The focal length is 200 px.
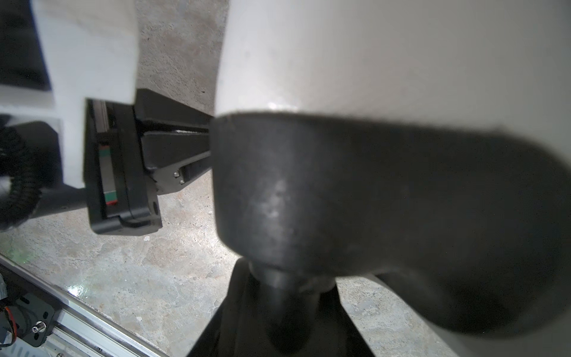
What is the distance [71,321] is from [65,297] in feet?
0.115

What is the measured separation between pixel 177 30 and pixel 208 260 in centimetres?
27.4

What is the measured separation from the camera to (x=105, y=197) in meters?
0.103

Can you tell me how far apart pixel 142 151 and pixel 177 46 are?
0.201 m

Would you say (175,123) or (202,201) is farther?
(202,201)

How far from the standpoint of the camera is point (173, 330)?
0.286m

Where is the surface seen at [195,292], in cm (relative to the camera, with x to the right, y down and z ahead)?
(-10.9, 12.9, 27.8)

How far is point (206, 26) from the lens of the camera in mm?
241

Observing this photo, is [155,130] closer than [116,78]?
No

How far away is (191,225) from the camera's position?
268mm

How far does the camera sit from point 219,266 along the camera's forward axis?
0.890 ft

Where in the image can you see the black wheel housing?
(340, 191)

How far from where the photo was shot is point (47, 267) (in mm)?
290

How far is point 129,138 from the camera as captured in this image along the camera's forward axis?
11.3cm

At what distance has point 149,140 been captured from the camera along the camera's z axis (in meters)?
0.118

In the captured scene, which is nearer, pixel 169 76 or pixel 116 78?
pixel 116 78

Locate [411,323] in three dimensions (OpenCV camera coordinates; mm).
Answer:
(179, 160, 261)
